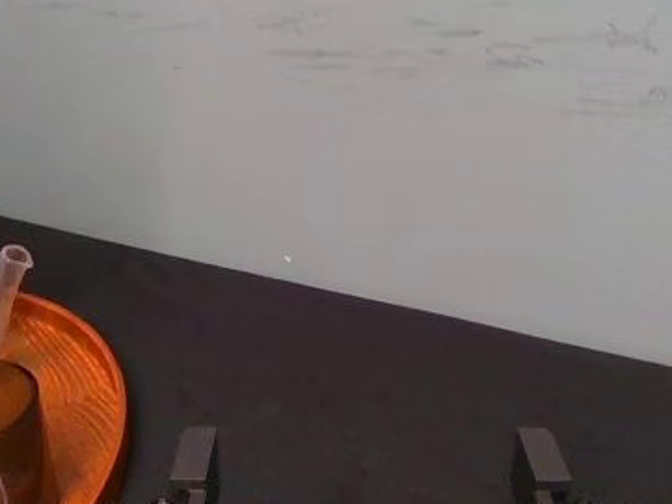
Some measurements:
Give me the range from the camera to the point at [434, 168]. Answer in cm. Around 45.3 cm.
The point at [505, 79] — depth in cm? Around 40.7 cm.
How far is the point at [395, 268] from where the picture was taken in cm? Around 49.6 cm.
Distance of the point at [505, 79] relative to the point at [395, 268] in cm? Around 15.1 cm.
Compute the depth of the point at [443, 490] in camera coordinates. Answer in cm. Around 34.6 cm.
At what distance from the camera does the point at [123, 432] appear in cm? Around 35.9 cm.
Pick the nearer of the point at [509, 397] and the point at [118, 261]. The point at [509, 397].
